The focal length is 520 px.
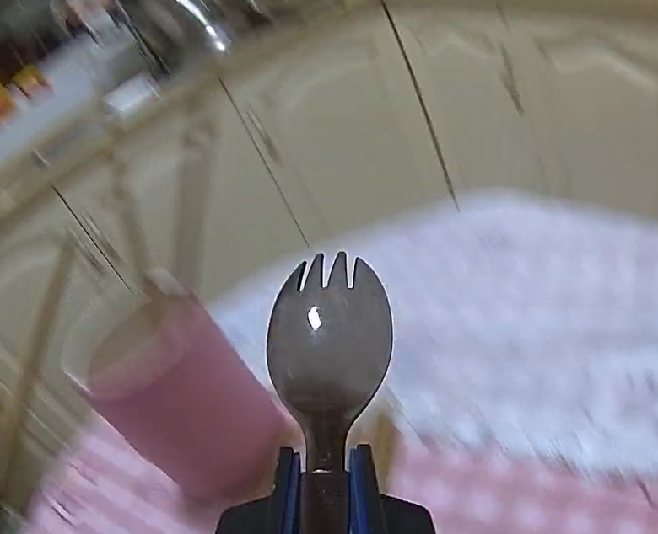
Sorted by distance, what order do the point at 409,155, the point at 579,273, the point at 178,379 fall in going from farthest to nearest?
the point at 409,155
the point at 579,273
the point at 178,379

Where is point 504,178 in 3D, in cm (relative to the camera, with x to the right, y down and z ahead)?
(40.2, -21.1, 115.0)

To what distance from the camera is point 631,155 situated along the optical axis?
72.8 cm

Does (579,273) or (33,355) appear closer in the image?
(579,273)

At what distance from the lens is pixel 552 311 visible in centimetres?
28.6

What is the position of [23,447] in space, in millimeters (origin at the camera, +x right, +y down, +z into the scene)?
(-846, 473, 1192)

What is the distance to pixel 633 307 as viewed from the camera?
0.262 meters

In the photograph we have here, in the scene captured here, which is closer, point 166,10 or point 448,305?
point 448,305

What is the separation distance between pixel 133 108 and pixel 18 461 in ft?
3.233

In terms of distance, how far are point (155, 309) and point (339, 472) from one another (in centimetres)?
19.5

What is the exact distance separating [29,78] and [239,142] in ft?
2.803

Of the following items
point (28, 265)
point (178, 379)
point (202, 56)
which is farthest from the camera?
point (202, 56)

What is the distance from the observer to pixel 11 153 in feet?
4.672

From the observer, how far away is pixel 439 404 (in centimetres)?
26.9

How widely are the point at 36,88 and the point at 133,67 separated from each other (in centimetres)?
32.5

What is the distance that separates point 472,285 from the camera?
13.06 inches

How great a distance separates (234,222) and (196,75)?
1.181ft

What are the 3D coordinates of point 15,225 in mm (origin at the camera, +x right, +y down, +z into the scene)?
(-687, -111, 1001)

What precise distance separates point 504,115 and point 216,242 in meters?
0.707

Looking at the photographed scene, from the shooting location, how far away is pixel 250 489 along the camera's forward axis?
27.6 centimetres

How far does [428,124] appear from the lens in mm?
1321

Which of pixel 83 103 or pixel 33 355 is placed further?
pixel 83 103

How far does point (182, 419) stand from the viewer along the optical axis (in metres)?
0.242
